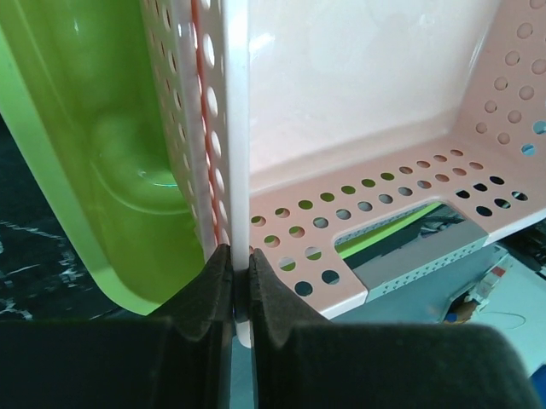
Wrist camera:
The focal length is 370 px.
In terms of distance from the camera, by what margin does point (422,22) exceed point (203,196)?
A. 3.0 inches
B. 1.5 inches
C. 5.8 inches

A

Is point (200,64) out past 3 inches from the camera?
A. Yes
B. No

A

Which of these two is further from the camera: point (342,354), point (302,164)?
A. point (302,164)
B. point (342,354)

A

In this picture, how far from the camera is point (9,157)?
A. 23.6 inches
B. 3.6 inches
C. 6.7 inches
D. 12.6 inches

C

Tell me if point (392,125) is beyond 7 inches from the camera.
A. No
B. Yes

B

